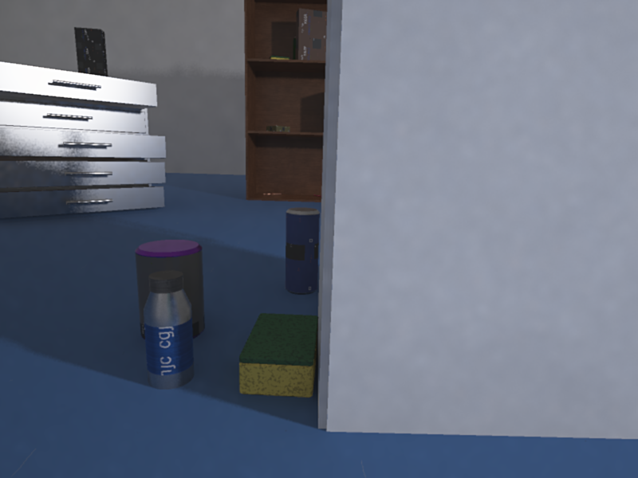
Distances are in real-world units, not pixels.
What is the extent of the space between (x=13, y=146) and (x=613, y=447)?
56.01 inches

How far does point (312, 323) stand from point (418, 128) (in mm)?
246

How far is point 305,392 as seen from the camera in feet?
1.199

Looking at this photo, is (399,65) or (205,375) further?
(205,375)

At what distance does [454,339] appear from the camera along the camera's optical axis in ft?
1.009

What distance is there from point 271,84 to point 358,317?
187.8cm

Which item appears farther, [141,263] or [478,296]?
[141,263]

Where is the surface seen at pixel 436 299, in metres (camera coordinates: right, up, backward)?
(0.088, -0.045, -0.301)

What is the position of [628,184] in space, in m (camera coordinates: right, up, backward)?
(0.219, 0.039, -0.283)

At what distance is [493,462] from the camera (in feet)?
0.971

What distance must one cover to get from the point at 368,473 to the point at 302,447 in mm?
53

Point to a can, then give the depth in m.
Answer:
[301,250], 0.617 m

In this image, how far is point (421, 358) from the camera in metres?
0.311

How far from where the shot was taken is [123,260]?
805 millimetres

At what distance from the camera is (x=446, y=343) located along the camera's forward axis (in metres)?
0.308

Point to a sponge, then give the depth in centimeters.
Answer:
(280, 356), 36.5 centimeters

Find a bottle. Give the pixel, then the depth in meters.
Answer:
(168,331), 0.363 meters

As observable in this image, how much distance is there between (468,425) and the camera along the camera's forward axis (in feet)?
1.059

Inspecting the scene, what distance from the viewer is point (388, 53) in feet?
0.869

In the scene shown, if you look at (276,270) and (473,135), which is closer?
(473,135)
